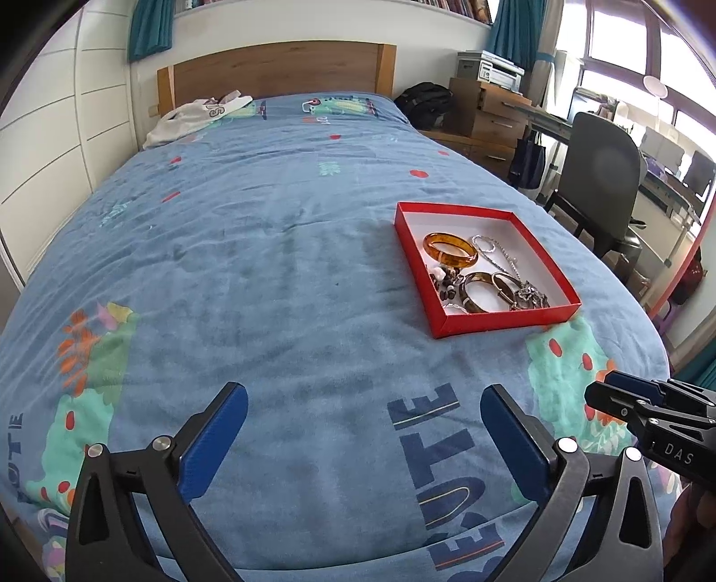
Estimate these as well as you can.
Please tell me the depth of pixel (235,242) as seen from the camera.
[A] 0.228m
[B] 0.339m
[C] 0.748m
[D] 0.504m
[B]
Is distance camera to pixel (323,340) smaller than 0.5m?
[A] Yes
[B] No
[A]
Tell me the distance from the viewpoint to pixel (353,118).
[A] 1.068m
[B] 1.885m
[A]
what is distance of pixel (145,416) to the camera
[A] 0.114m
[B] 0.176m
[B]
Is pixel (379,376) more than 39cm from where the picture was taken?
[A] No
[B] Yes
[A]
